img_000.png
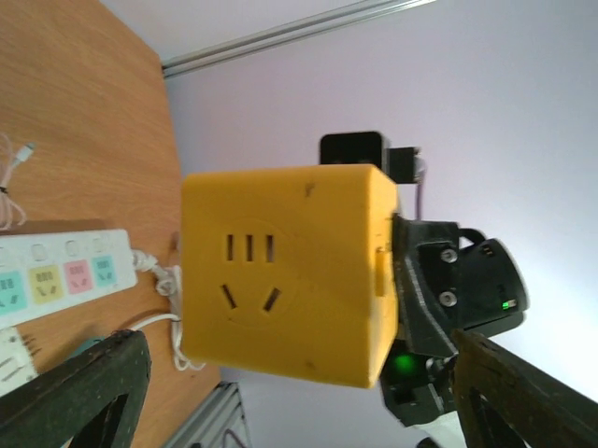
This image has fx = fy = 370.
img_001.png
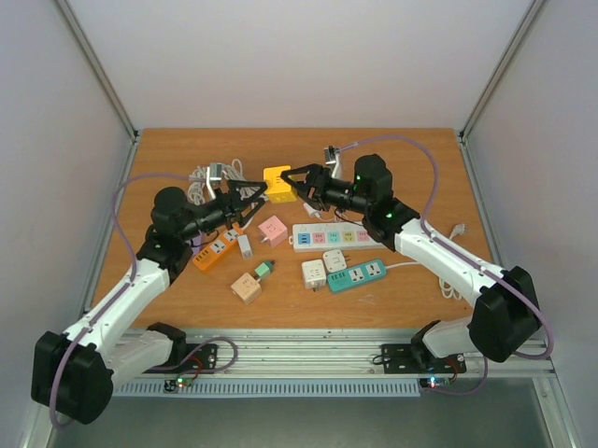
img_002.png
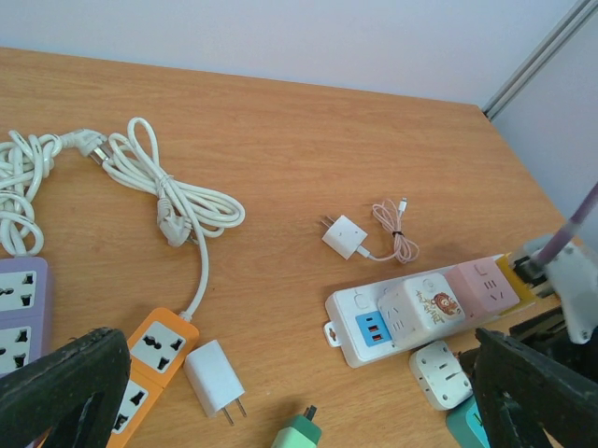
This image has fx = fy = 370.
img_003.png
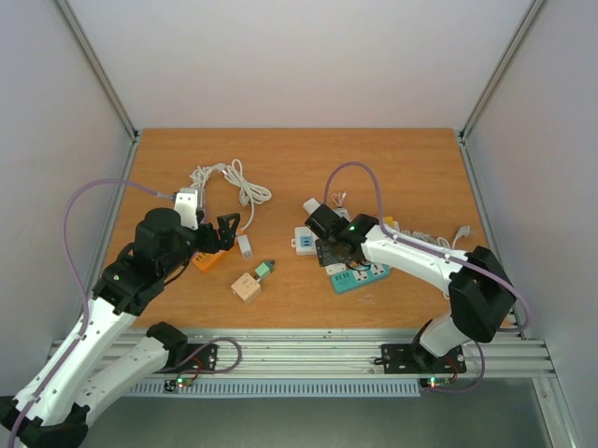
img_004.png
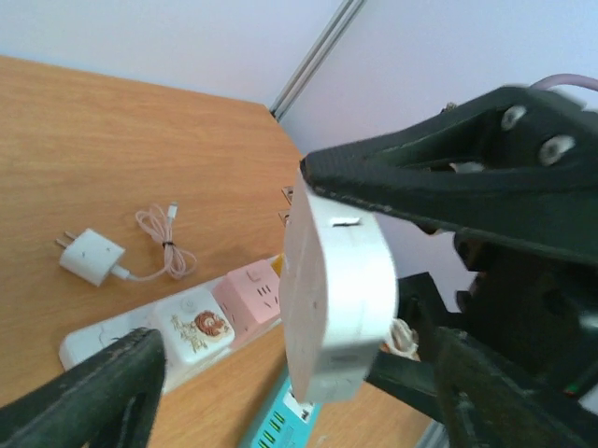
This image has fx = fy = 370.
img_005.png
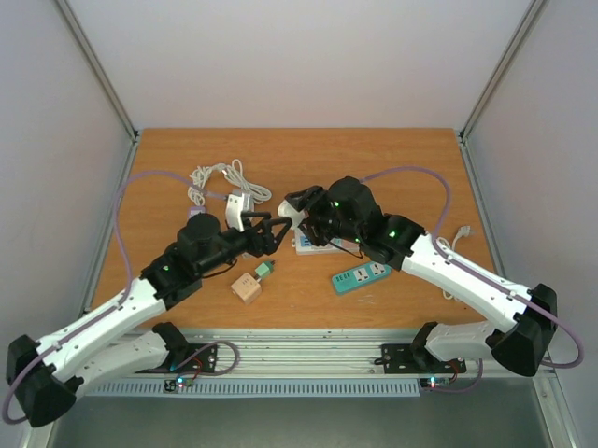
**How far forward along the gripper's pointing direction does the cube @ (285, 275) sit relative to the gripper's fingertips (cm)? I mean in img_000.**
1.1 cm.

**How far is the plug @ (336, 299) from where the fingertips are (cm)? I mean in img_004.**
2.1 cm.

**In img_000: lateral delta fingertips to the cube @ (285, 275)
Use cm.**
Left by 0.4 cm.

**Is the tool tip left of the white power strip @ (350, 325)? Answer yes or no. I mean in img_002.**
Yes.

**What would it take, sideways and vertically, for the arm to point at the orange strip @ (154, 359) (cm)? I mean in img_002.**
Left by 12.1 cm; down by 16.4 cm.

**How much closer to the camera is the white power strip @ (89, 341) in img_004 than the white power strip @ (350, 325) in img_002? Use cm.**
8.4 cm.

